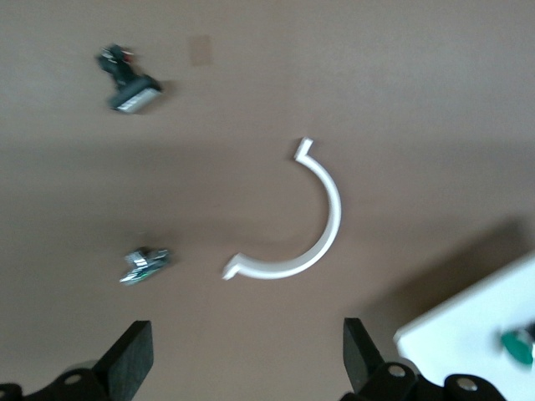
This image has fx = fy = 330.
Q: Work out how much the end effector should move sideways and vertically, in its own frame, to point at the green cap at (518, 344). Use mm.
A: right by 288 and down by 112
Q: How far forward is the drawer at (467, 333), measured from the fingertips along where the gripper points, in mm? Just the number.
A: 195
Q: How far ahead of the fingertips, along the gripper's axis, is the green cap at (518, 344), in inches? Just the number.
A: 7.3
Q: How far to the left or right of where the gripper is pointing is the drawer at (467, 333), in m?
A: right by 0.236
